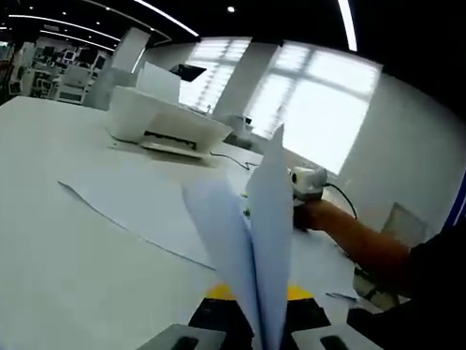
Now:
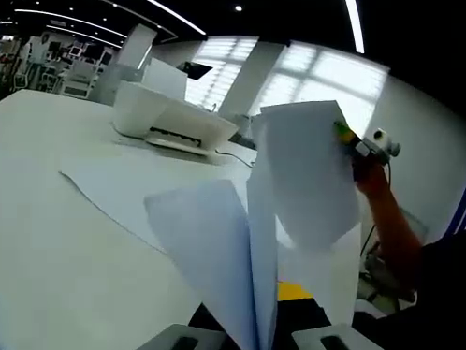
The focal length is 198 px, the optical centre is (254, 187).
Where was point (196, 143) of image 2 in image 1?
[190, 146]
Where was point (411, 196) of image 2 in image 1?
[407, 193]
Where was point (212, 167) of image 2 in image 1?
[208, 170]
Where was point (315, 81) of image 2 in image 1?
[309, 81]
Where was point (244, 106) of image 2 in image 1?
[239, 107]
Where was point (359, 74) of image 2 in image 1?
[353, 72]
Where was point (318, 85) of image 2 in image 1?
[312, 84]
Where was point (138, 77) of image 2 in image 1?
[133, 81]
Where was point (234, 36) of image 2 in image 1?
[227, 37]
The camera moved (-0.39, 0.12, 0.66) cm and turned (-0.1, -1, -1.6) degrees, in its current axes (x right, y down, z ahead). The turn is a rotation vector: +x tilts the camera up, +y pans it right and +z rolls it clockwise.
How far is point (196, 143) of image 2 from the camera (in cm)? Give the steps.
In image 1: (190, 146)
Lens distortion: small
Without the rotation = (190, 146) rotated by (0.1, 1, 1.6) degrees = (195, 144)
Parallax in x = 195 − 196 = -1 px, too small to triangulate
Depth ≈ 71.5 cm
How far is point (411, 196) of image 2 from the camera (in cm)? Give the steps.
In image 1: (407, 193)
Lens distortion: too large to triangulate
Depth ≈ 185.6 cm
